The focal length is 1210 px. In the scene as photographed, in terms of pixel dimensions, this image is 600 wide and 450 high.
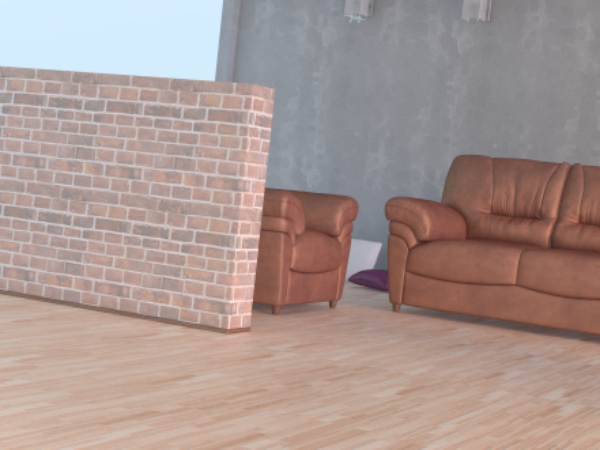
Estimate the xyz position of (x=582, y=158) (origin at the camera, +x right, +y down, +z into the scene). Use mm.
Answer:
(1891, -443, 8107)

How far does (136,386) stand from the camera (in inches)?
143

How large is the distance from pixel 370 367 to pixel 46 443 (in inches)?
78.0

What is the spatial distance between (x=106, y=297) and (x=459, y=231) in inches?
101

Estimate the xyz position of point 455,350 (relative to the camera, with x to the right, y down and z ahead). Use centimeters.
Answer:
(70, 56, 540)

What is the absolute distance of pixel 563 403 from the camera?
4.23 meters

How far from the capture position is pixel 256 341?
4.95m

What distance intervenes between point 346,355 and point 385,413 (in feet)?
3.92

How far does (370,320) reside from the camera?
6.27 m

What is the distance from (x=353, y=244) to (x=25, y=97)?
349cm

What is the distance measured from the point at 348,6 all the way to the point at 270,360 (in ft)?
15.5

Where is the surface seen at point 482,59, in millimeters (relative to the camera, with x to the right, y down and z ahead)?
(1263, -1146, 8431)

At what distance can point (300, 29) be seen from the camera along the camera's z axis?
29.7 feet

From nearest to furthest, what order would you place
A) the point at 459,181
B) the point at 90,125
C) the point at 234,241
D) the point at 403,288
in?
the point at 234,241
the point at 90,125
the point at 403,288
the point at 459,181

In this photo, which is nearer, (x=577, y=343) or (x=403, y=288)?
(x=577, y=343)

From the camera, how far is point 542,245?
7.06m

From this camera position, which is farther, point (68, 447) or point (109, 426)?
point (109, 426)

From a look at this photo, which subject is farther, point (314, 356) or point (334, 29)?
point (334, 29)

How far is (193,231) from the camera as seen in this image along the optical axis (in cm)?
518

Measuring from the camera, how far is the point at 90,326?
15.9ft

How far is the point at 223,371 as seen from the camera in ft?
13.5

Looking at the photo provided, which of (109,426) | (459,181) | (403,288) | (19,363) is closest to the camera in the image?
(109,426)

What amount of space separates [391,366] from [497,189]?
2851 millimetres
